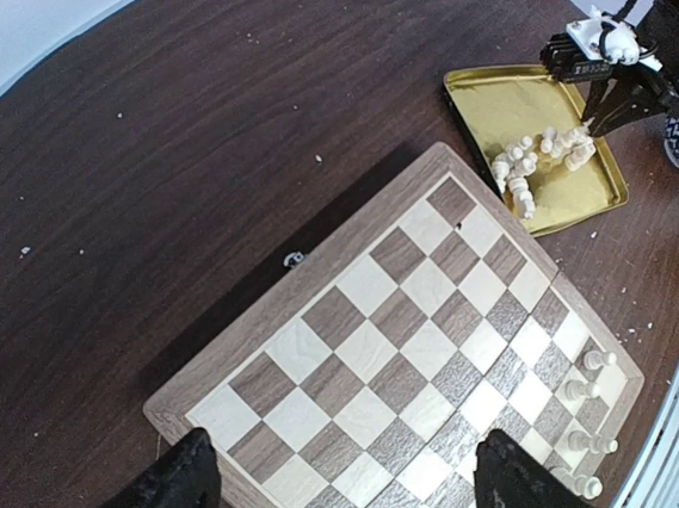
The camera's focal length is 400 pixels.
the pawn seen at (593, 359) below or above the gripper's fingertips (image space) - above
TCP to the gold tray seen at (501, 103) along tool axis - 13 inches
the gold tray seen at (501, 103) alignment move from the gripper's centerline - 6 inches to the right, 3 inches up
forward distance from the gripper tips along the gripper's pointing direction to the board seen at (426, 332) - 6 inches
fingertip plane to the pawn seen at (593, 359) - 6 inches
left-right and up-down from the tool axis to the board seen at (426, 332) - 2 inches to the right, 3 inches down
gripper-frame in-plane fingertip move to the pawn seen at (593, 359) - 8 inches to the right, 4 inches down
